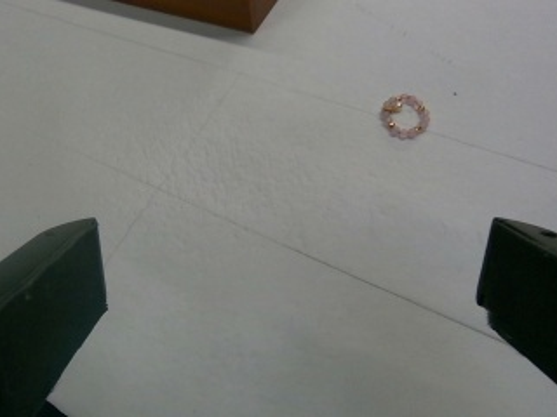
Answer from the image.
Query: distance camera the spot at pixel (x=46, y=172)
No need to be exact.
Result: 21 cm
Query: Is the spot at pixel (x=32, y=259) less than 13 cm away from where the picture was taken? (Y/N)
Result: Y
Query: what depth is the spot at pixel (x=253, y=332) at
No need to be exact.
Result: 17 cm
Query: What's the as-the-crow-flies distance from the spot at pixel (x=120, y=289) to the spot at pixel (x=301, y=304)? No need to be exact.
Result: 9 cm
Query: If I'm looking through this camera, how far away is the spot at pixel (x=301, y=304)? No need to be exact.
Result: 17 cm
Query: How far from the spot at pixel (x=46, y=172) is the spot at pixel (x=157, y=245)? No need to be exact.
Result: 9 cm
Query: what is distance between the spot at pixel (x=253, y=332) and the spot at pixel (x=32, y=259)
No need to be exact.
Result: 11 cm
